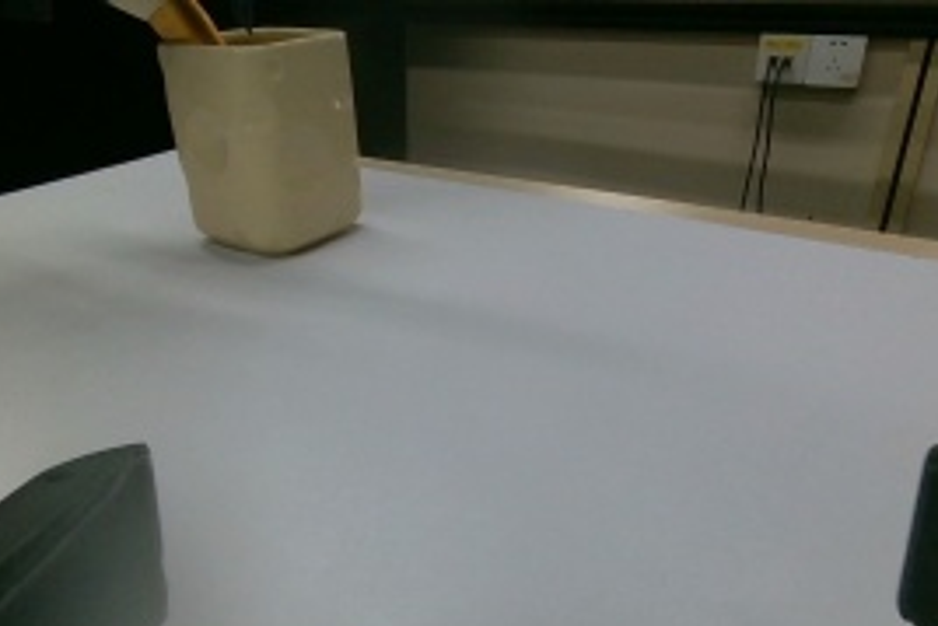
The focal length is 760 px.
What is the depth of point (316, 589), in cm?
20.3
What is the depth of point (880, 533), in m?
0.213
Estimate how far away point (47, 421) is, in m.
0.283
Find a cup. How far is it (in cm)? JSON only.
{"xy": [257, 89], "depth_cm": 37.5}
